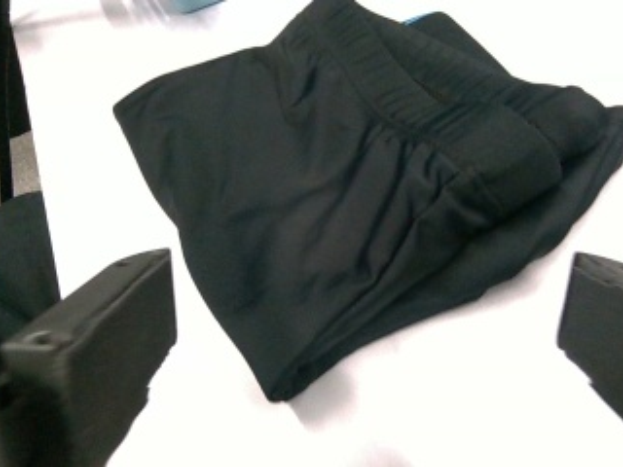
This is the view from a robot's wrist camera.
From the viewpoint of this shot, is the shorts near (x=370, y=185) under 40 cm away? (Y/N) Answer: Y
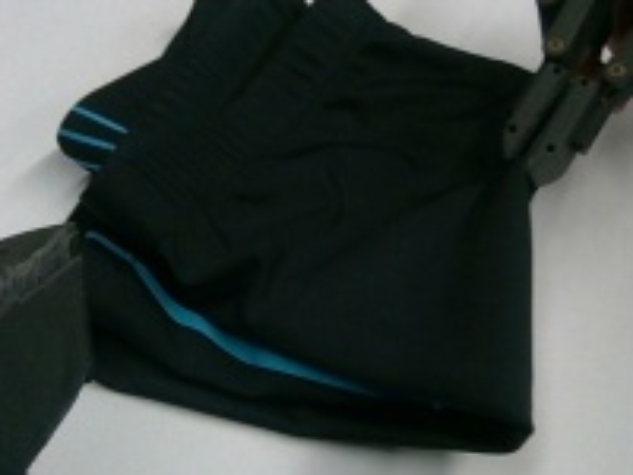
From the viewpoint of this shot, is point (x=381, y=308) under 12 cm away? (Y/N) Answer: N
